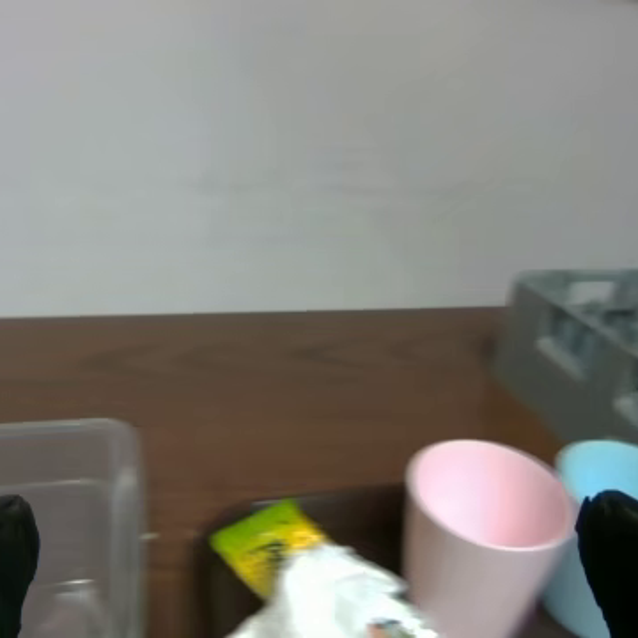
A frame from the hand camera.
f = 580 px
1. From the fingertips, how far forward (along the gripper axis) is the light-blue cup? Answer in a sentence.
In the gripper's forward direction, the gap from the tips to the light-blue cup measures 17.3 centimetres.
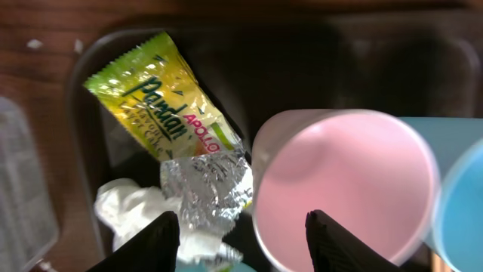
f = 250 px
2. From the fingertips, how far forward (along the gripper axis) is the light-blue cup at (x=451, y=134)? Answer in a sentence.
In the gripper's forward direction, the gap from the tips to the light-blue cup at (x=451, y=134) measures 3.5 centimetres.
